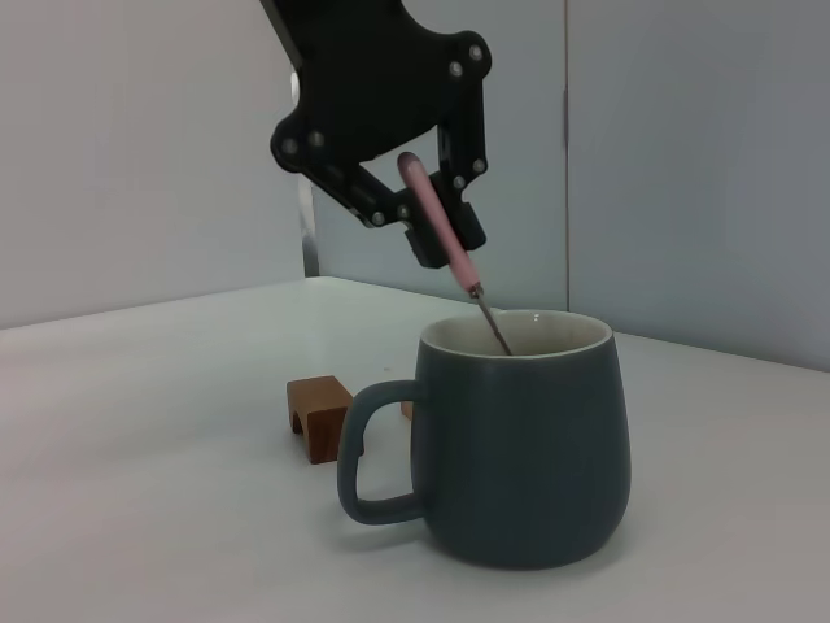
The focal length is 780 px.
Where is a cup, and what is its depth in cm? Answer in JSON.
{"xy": [523, 461], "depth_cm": 29.6}
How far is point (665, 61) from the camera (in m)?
0.59
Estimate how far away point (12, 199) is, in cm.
76.0
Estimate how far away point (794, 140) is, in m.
0.53
